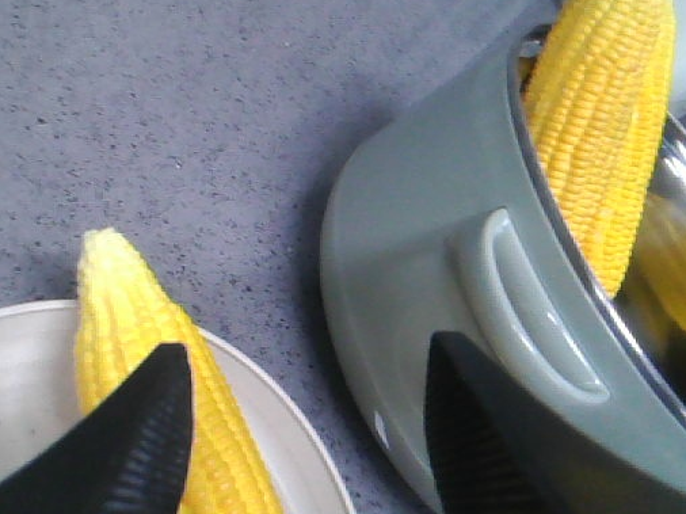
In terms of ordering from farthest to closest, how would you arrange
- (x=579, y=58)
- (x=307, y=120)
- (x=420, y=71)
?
(x=420, y=71) → (x=307, y=120) → (x=579, y=58)

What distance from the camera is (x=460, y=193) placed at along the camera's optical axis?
257 mm

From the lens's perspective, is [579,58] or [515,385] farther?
[579,58]

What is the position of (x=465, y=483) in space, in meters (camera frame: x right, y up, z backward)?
(0.018, -0.033, -0.102)

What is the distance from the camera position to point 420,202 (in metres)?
0.271

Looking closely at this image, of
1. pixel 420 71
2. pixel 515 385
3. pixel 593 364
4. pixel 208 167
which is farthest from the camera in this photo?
pixel 420 71

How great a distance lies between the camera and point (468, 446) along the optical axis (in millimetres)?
99

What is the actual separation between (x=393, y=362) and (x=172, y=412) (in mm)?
173

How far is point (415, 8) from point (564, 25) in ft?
0.992

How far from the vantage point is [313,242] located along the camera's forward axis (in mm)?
351

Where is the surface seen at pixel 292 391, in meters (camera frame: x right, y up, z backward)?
(-0.022, -0.059, -0.297)

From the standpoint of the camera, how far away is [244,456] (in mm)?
195

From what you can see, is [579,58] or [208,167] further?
[208,167]

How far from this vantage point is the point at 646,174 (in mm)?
344

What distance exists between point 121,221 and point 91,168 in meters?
0.026

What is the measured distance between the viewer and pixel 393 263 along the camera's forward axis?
27.3cm

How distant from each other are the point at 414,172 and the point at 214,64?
0.146 meters

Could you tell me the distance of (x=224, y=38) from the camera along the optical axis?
375mm

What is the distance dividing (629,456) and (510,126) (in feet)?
0.397

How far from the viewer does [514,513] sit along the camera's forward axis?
0.082 m

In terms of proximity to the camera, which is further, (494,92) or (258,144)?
(258,144)

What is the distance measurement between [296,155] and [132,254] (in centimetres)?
17.8

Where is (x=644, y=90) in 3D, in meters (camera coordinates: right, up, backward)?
(0.145, 0.081, -0.326)
